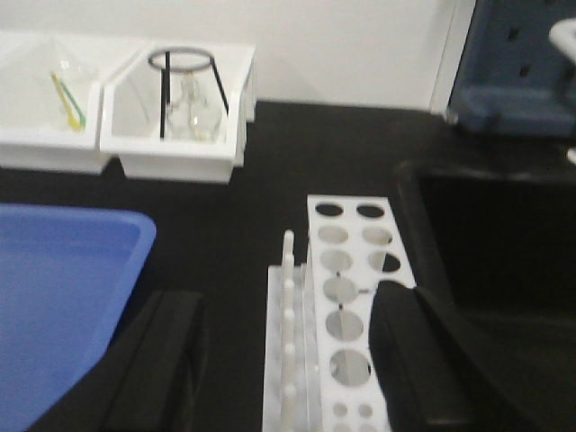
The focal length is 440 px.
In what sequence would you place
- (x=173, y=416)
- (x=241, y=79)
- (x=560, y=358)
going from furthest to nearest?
(x=560, y=358) > (x=241, y=79) > (x=173, y=416)

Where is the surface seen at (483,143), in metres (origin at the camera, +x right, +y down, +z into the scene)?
(0.289, -0.087, 0.661)

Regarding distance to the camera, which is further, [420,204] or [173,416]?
[420,204]

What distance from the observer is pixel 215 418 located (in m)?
0.32

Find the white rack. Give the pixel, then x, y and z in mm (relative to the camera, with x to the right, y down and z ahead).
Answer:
(346, 269), at (41, 47, 310)

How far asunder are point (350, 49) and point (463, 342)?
2.255 feet

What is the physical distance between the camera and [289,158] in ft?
2.00

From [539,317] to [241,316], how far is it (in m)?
0.56

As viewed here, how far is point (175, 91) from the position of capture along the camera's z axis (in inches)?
22.49

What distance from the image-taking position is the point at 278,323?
379 millimetres

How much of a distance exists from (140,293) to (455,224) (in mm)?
437

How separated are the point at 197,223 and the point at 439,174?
0.32 metres

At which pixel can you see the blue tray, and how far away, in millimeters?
(54, 296), 400 millimeters

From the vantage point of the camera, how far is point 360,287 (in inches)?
11.67

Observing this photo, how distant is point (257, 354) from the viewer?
1.196 feet

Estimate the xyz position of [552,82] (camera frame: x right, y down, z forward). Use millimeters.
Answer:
(409, -186, 695)

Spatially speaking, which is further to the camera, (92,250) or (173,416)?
(92,250)

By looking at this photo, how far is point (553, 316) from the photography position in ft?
2.36

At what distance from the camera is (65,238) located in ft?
1.48
